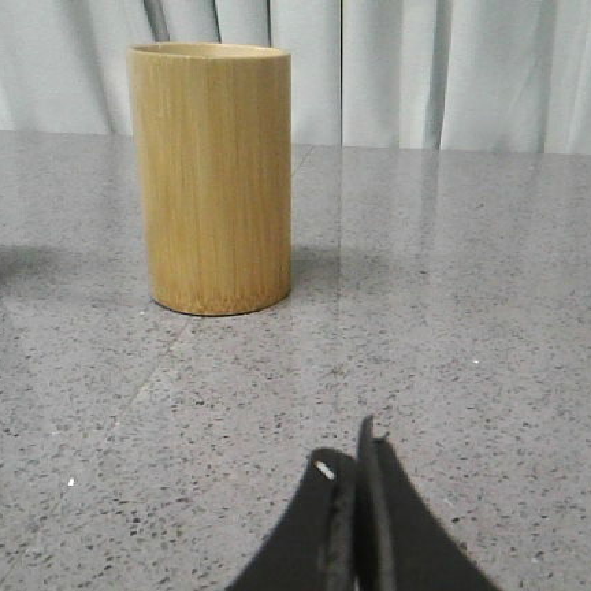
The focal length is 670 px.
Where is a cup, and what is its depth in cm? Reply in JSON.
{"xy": [209, 101], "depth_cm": 31.2}
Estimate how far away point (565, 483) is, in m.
0.244
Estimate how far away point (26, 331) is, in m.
0.343
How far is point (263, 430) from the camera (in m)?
0.270
